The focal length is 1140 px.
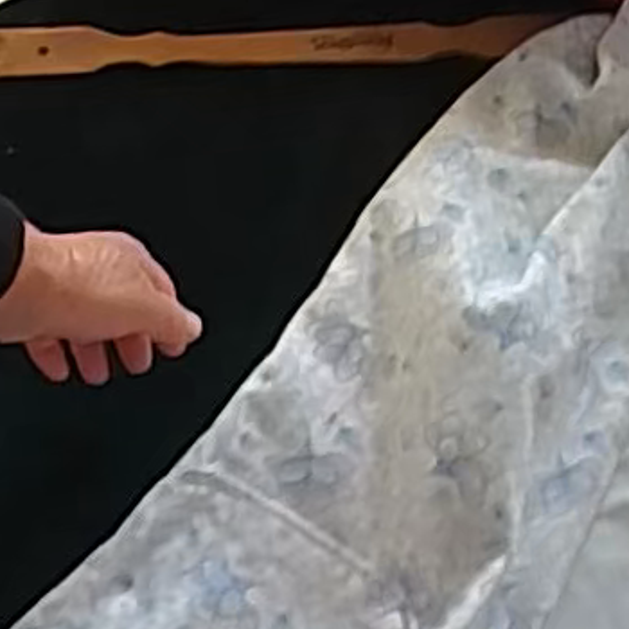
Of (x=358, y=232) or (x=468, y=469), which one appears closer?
(x=468, y=469)

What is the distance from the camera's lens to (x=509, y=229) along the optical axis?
642 mm

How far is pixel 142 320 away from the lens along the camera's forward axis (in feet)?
1.736

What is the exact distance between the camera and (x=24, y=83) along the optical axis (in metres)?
0.717

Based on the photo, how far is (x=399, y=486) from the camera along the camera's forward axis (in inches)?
22.94

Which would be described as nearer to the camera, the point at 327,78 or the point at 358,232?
the point at 358,232

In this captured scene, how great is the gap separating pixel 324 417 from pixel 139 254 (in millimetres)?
136

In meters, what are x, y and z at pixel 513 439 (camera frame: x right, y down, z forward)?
(0.097, 0.060, 0.569)

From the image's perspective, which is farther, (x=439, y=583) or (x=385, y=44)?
(x=385, y=44)

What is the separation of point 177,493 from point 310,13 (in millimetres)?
332

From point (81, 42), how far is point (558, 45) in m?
0.311

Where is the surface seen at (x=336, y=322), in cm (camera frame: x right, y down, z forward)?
(1.3, 0.4, 62.9)

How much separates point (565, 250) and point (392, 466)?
154mm

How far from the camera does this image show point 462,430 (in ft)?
1.882

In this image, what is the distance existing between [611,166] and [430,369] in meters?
0.177

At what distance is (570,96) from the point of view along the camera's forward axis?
68.5cm

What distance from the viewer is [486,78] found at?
2.346ft

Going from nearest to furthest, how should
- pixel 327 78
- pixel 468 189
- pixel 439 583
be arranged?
pixel 439 583
pixel 468 189
pixel 327 78

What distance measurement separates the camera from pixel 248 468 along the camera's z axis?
1.970 ft

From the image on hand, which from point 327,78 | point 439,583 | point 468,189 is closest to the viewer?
point 439,583

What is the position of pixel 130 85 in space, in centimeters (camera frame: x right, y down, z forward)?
(-11.9, -14.7, 72.1)

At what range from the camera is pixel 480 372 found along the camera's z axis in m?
0.579

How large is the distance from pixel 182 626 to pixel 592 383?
0.243 meters
